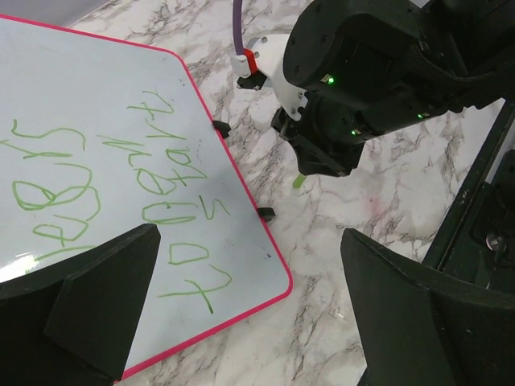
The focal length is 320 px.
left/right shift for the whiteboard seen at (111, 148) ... left: 158 mm
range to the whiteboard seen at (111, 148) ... 348 mm
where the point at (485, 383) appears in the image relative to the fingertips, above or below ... below
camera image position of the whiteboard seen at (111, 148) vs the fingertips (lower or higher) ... higher
